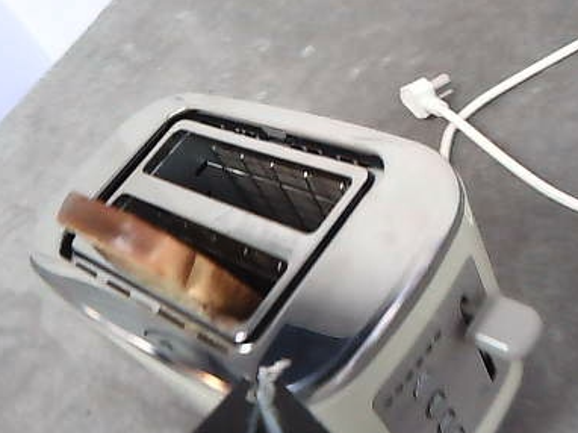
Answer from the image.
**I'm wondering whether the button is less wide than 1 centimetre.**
No.

